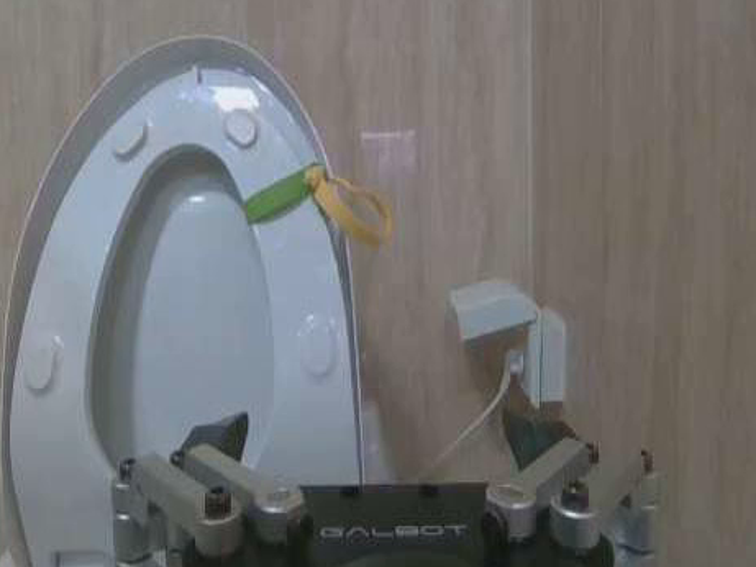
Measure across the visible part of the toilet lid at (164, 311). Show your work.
Real size: about 36.5 cm
Edges: (8, 319), (352, 303)
Size in pixels = sqrt((352 - 8)^2 + (319 - 303)^2) = 344 px
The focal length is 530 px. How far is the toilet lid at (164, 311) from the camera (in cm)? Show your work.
Depth = focal length * real size / size in pixels = 530 * 36.5 / 344 = 56.2 cm
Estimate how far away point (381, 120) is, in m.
0.874
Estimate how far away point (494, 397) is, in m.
0.888
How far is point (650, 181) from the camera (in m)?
0.538
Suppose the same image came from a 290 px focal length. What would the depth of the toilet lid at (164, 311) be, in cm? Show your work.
Depth = focal length * real size / size in pixels = 290 * 36.5 / 344 = 30.8 cm
